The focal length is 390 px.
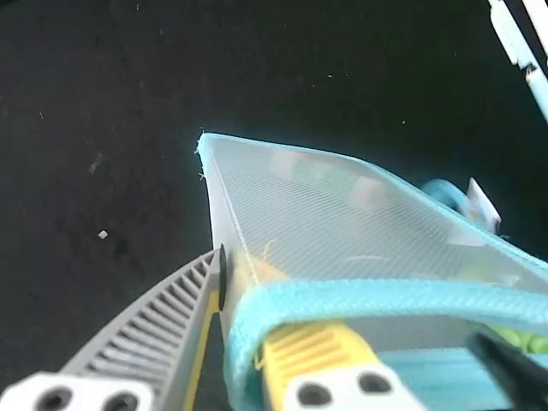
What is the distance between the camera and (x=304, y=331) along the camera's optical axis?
89 mm

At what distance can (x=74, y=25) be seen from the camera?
413 mm

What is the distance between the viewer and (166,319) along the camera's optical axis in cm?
9.8

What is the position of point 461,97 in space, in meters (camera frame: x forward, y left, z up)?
(0.320, -0.161, 0.084)

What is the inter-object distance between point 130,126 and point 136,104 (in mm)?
22

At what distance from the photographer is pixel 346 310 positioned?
0.093 m

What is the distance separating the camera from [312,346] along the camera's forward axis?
0.085 m

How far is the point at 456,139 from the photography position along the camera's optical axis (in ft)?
1.041

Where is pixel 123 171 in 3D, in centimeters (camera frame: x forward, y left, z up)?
(37.7, 13.6, 2.7)

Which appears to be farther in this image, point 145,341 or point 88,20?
point 88,20

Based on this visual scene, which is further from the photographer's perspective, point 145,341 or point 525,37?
point 525,37

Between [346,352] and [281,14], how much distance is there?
0.348 metres

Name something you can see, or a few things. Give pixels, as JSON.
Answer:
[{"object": "mesh pouch", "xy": [343, 213]}]

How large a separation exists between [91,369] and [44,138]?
39.0 centimetres

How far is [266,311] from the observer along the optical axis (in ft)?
0.299

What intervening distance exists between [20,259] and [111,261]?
104 millimetres

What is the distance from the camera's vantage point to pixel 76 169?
39.0 cm
